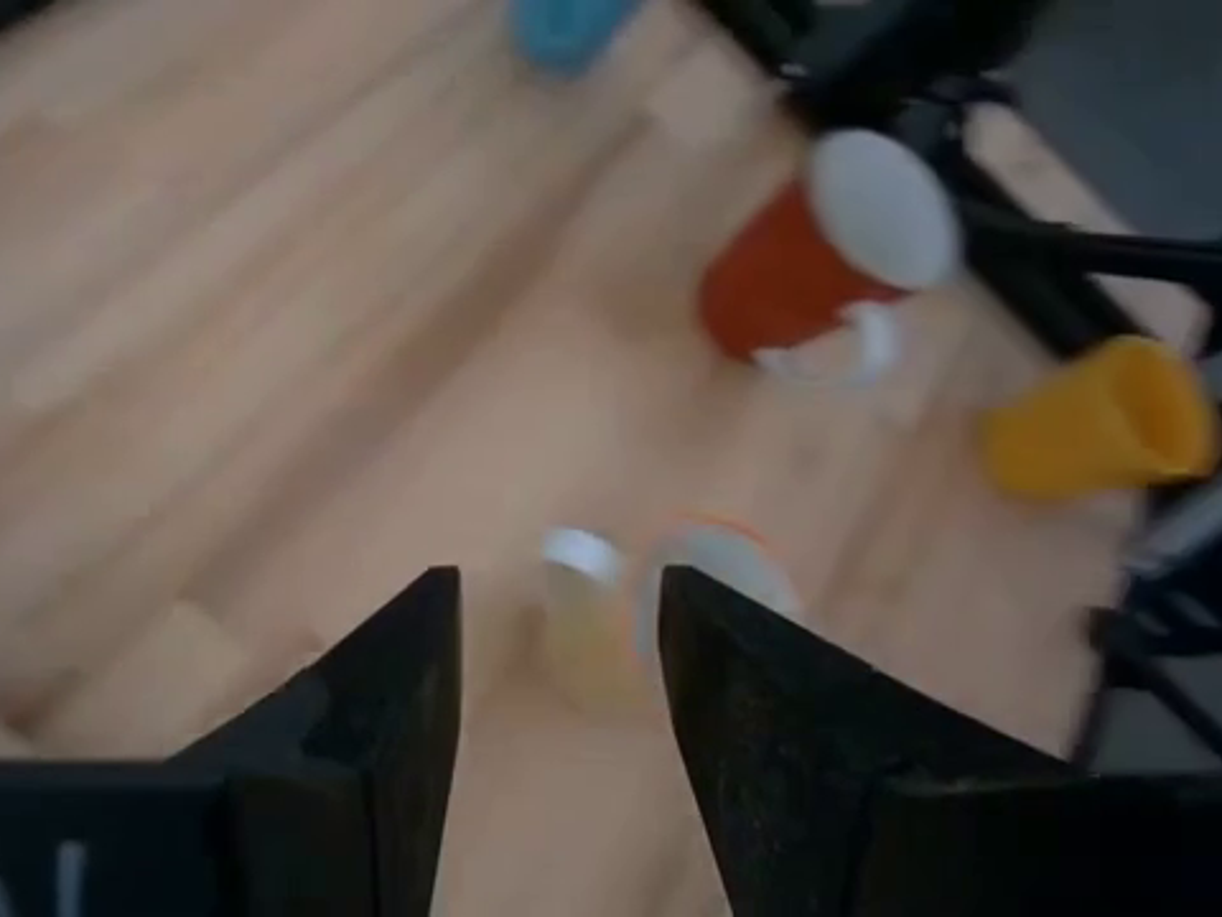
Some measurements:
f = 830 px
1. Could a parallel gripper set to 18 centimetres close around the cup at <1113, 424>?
yes
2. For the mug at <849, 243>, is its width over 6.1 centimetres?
yes
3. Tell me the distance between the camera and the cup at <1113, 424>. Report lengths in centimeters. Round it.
about 49 centimetres
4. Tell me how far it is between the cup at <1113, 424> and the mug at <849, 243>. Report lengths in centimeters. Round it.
about 23 centimetres
